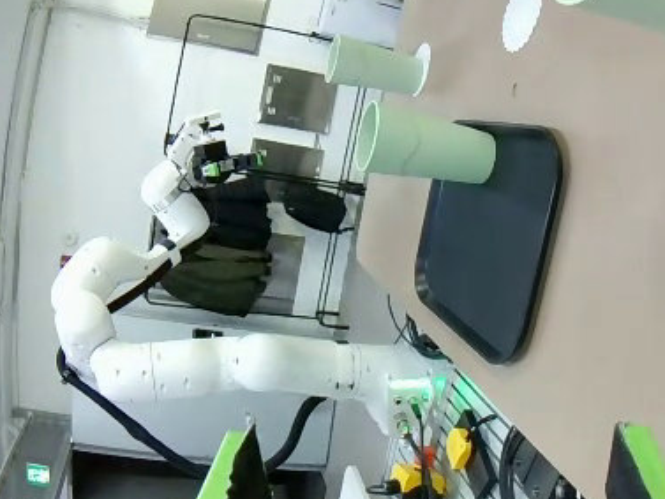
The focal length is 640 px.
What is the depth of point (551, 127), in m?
0.667
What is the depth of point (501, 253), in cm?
73.6
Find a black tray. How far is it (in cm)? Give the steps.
Position in the image: (485, 233)
Endpoints: (464, 339), (510, 125)
Size in the image = sqrt((510 - 464)^2 + (339 - 125)^2) = 219 px
Physical size: about 26.5 cm
Depth = focal length * physical size / size in the image = 640 * 26.5 / 219 = 77.4 cm
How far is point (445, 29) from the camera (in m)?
1.003
